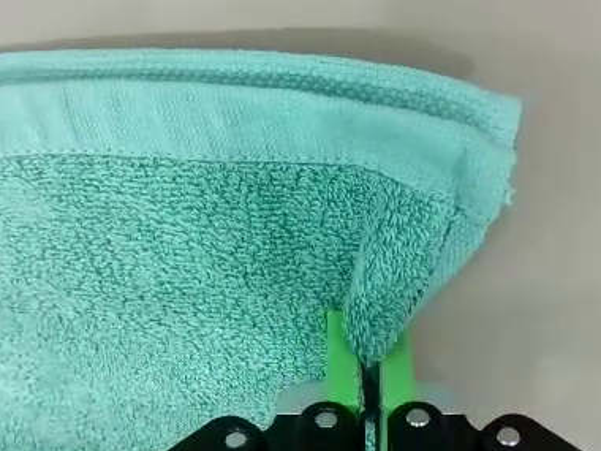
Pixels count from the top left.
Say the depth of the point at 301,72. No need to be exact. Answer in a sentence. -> I'd estimate 0.12 meters.
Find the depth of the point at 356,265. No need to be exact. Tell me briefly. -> Roughly 0.14 meters.
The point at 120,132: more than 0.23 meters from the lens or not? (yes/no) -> No.
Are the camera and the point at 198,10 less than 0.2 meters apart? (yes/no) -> Yes.
